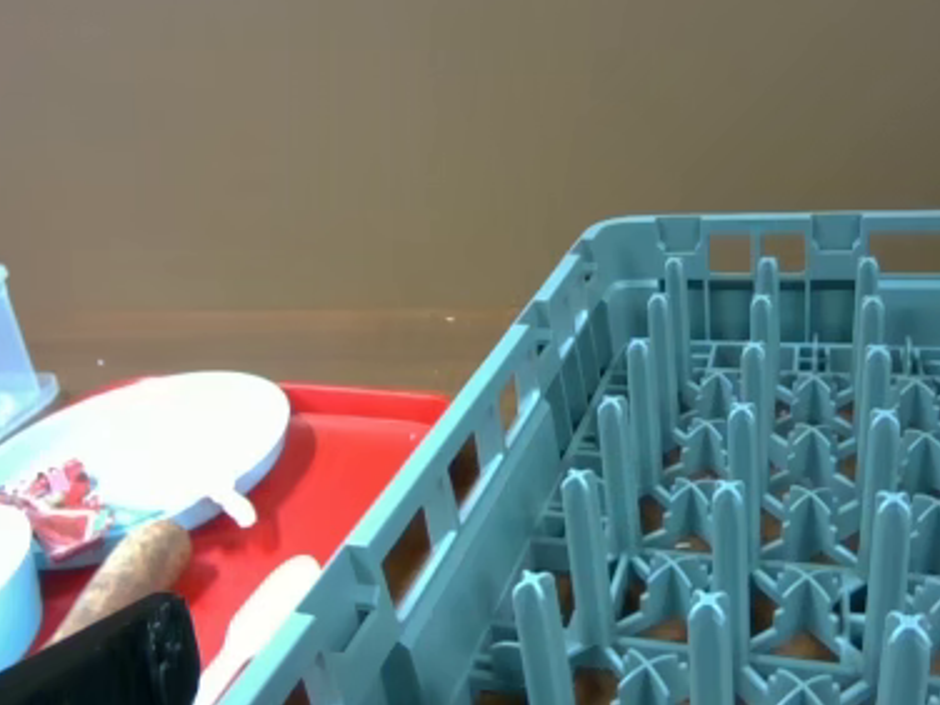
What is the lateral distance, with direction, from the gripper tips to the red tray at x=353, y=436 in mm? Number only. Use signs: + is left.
144
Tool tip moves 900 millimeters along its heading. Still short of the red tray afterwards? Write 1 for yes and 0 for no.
0
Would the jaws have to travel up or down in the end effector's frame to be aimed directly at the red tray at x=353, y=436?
down
